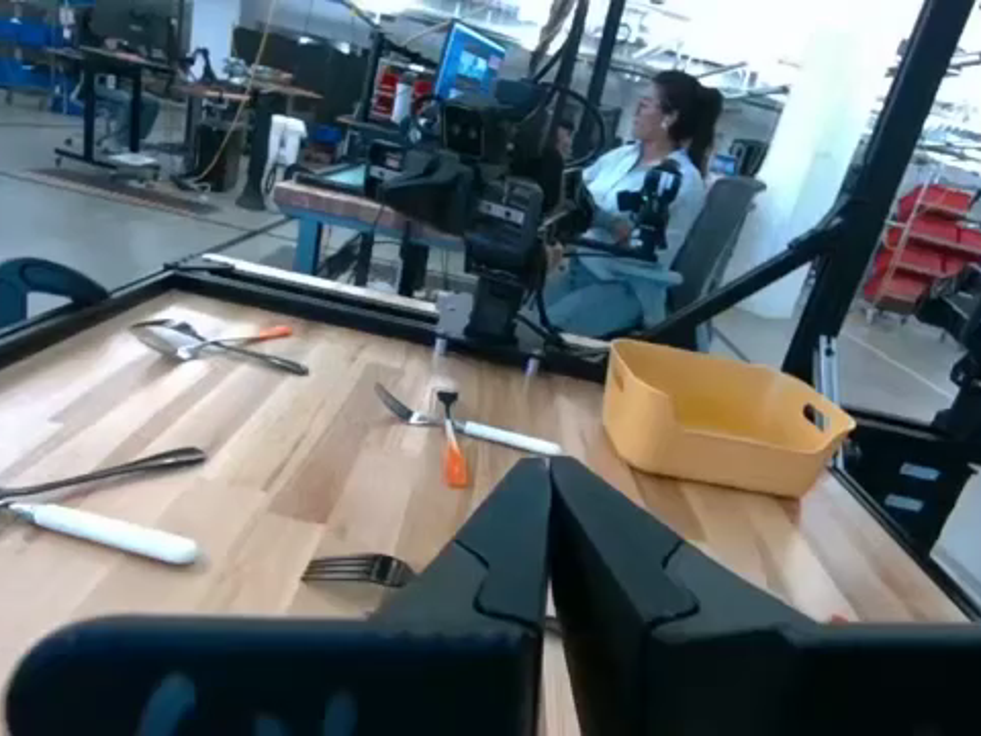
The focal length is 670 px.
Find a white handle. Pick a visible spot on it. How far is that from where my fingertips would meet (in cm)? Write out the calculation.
Where the fingertips would meet: pixel (554, 489), depth: about 11.0 cm
White handle: pixel (105, 530), depth: about 34.7 cm
Forward = object depth - fingertip depth = 34.7 - 11.0 = 23.7 cm
Right of the fingertips: about -21.5 cm
Down from the fingertips: about 6.4 cm
Straight-line distance = sqrt(forward^2 + right^2 + down^2) = sqrt(23.7^2 + (-21.5)^2 + 6.4^2) = 32.6 cm
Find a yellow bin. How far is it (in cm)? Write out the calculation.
Pixel: (740, 440)
Edges: (606, 399), (839, 443)
Span in the image = sqrt((839 - 606)^2 + (443 - 399)^2) = 237 px
Real span: about 19.9 cm
Depth = focal length * real span / span in the image = 670 * 19.9 / 237 = 56.3 cm
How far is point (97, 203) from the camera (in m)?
4.45
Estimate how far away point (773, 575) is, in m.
0.46
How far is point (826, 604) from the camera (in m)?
0.44
